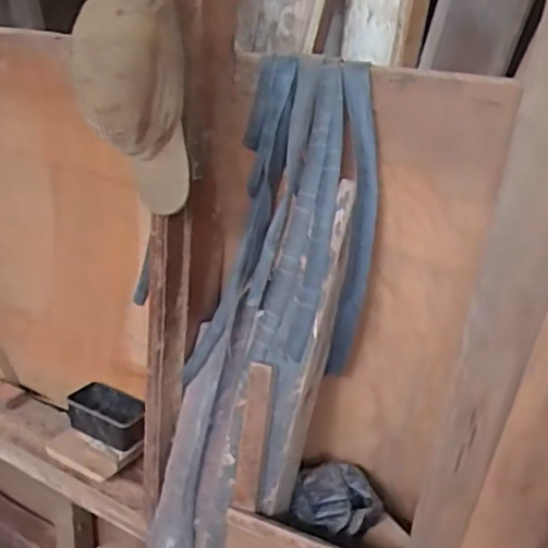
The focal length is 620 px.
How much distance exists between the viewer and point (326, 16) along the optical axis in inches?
33.88

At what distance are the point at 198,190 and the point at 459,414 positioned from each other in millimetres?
417

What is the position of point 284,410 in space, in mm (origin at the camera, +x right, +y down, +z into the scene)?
(14, 171, 783)

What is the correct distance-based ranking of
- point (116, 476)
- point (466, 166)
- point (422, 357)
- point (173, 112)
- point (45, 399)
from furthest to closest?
point (45, 399) > point (116, 476) > point (422, 357) > point (466, 166) > point (173, 112)

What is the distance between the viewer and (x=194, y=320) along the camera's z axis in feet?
2.952

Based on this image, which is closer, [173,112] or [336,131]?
[173,112]

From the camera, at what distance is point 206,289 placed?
885 millimetres

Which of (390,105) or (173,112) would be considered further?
(390,105)

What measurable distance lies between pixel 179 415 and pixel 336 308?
0.297 metres

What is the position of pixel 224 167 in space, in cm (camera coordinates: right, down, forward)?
(-6.6, -14.3, 83.5)

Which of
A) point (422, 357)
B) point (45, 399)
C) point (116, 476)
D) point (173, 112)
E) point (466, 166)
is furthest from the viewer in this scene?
point (45, 399)

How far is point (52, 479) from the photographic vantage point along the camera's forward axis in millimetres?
1038

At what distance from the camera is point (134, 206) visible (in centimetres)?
96.7

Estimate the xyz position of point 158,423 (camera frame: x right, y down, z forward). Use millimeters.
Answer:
(-166, 214, 891)

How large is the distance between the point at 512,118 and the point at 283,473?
502mm

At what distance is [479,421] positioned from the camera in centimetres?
65.0

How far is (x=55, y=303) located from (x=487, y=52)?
833 millimetres

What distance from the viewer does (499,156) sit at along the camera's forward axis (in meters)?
0.685

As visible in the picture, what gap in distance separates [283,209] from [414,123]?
187mm

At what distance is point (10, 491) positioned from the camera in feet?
4.100

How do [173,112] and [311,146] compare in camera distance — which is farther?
[311,146]

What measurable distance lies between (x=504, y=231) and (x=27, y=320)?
34.84 inches

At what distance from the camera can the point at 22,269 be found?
114.7 centimetres
